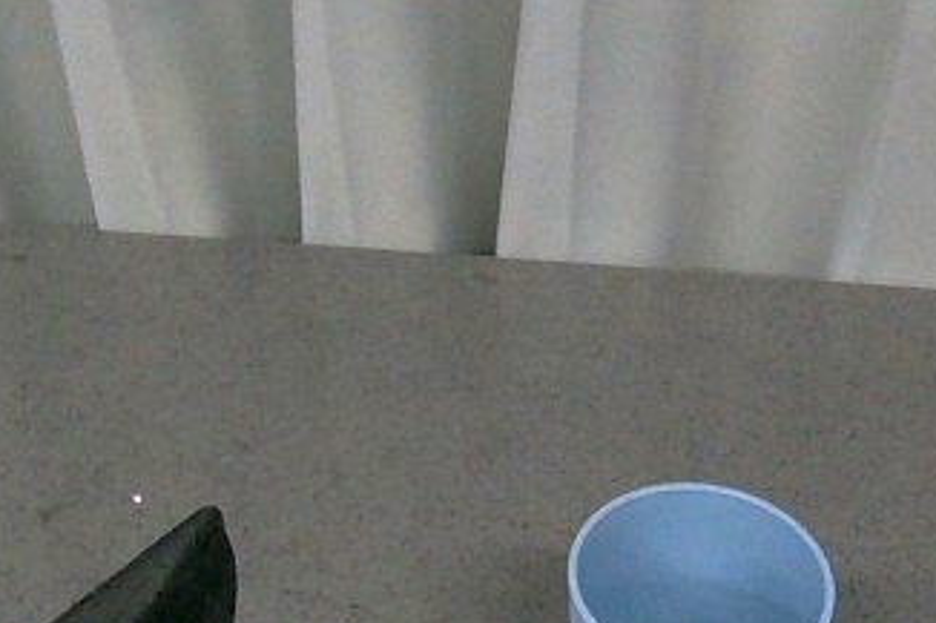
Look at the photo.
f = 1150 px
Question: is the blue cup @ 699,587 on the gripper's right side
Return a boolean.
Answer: True

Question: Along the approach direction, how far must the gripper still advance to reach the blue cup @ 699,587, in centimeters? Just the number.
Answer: 20.9

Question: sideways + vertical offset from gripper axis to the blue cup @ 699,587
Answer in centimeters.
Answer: right 2.9, down 20.3

